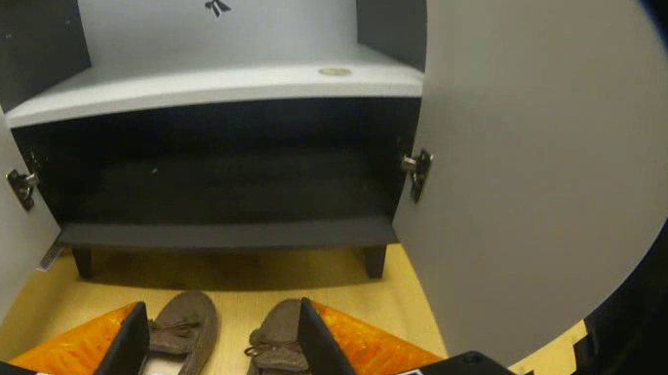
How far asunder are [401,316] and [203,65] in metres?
0.463

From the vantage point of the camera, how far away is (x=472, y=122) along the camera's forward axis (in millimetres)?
228

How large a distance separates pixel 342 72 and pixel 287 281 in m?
0.322

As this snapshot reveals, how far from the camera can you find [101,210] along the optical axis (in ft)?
1.109

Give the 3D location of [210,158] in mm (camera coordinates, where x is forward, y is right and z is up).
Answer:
(481, -203, 55)

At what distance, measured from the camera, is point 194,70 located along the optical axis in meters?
0.309

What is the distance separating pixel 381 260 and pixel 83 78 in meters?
0.540

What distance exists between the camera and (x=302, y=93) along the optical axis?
0.851ft

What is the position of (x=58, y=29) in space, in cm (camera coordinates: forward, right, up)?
(27.7, -39.6, 29.0)

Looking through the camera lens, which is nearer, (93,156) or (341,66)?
(341,66)

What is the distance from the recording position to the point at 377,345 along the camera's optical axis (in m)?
0.111

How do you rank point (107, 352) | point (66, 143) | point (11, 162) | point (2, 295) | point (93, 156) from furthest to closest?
1. point (93, 156)
2. point (66, 143)
3. point (11, 162)
4. point (2, 295)
5. point (107, 352)

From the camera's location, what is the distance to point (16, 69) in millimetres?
200

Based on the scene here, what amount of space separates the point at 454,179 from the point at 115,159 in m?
0.525

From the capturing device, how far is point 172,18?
1.318 ft

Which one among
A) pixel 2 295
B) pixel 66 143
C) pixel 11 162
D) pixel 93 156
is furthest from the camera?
pixel 93 156

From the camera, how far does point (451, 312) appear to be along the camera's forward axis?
10.16 inches

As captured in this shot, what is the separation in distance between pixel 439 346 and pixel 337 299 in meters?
0.174

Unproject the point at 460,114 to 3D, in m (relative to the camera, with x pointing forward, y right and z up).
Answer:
(0.241, 0.111, 0.065)

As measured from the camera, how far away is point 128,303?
333mm

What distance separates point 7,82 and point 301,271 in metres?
0.504

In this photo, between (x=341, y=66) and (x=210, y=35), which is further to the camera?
(x=210, y=35)

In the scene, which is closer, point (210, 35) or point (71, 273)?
point (71, 273)
